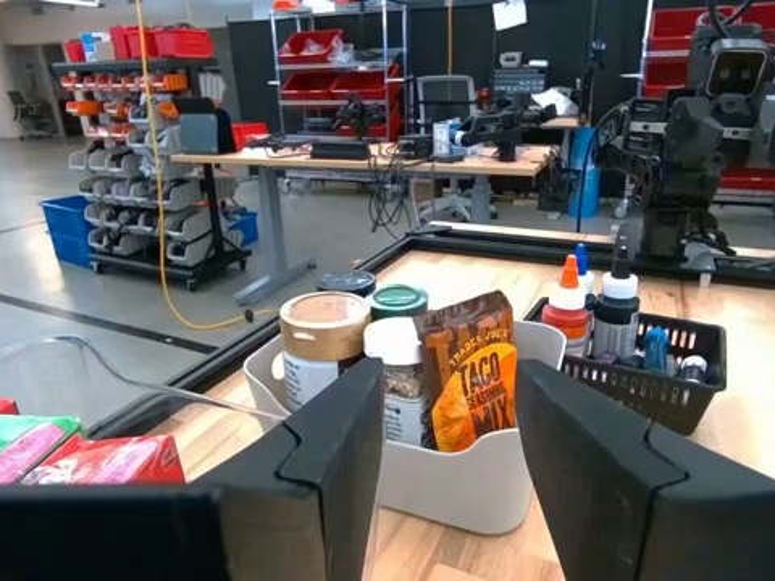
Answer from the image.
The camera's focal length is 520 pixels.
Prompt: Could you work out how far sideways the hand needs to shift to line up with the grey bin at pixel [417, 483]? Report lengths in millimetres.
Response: left: 3 mm

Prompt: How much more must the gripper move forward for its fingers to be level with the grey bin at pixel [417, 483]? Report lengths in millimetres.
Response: 152 mm

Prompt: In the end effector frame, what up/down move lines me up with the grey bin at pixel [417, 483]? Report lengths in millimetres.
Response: down: 151 mm

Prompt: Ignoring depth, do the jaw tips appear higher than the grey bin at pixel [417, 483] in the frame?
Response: yes

